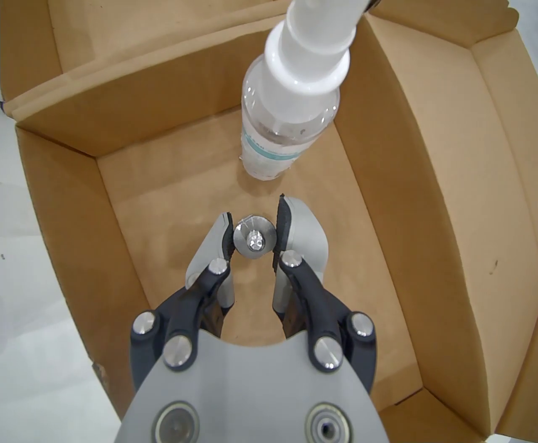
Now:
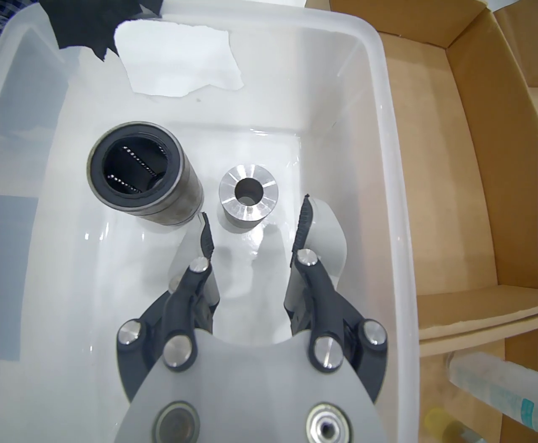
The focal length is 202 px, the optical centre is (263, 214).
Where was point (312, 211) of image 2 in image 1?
moved
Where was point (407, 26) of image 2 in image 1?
out of view
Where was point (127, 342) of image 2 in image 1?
on the gripper
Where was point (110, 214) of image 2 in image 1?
out of view
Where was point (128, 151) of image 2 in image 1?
out of view
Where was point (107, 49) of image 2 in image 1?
out of view
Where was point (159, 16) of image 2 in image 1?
out of view
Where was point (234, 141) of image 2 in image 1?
out of view
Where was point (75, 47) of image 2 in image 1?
out of view
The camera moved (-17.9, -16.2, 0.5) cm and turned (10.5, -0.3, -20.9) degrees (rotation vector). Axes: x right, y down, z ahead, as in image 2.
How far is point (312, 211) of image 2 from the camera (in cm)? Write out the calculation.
In image 1: it moved, so can't triangulate
Depth: about 10.6 cm
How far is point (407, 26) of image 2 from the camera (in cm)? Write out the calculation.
In image 1: out of view, so can't triangulate
Depth: about 21.8 cm
